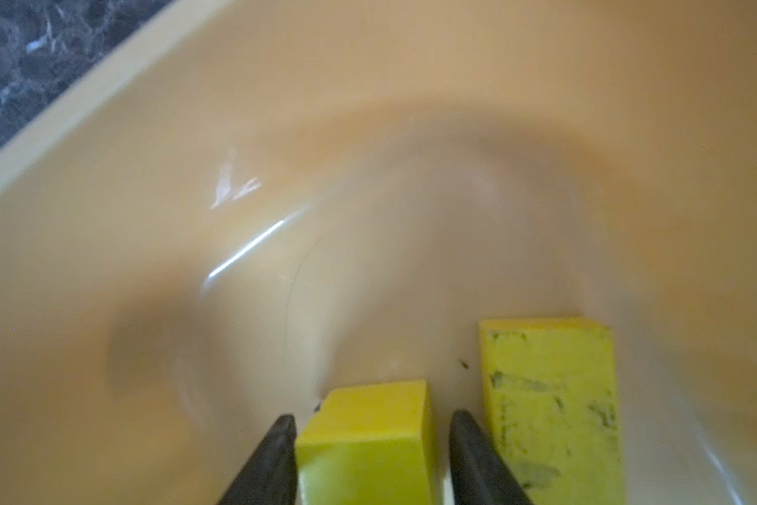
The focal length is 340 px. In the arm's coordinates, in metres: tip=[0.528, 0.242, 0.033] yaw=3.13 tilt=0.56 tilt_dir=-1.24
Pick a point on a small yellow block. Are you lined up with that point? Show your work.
Small yellow block: pixel (366, 461)
Where the gripper would land: (373, 431)
Gap right in the picture ≈ 0.003 m
Gap up in the picture ≈ 0.002 m
Picture right, in the arm's axes = (cos(yaw), sin(yaw)) = (cos(3.13), sin(3.13)) = (-1.000, 0.012)
Picture up, in the arm's axes = (-sin(yaw), cos(yaw)) = (-0.012, -1.000)
Move = gap right × picture right + gap up × picture up = 0.003 × (-1.000, 0.012) + 0.002 × (-0.012, -1.000) = (-0.003, -0.002) m
Target = tip + move = (0.528, 0.242) + (-0.003, -0.002) = (0.525, 0.240) m
Distance to move = √((-0.003)² + (-0.002)²) = 0.004 m
Lined up (within 0.02 m)? 0.004 < 0.02, so yes
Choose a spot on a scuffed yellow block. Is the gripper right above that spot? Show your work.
Scuffed yellow block: pixel (551, 408)
Where the gripper would land: (373, 431)
Gap right in the picture ≈ 0.045 m
Gap up in the picture ≈ 0.011 m
Picture right, in the arm's axes = (cos(yaw), sin(yaw)) = (cos(3.13), sin(3.13)) = (-1.000, 0.012)
Picture up, in the arm's axes = (-sin(yaw), cos(yaw)) = (-0.012, -1.000)
Move = gap right × picture right + gap up × picture up = 0.045 × (-1.000, 0.012) + 0.011 × (-0.012, -1.000) = (-0.045, -0.010) m
Target = tip + move = (0.528, 0.242) + (-0.045, -0.010) = (0.483, 0.232) m
Distance to move = √((-0.045)² + (-0.010)²) = 0.046 m
Lined up (within 0.02 m)? 0.046 ≥ 0.02, so no
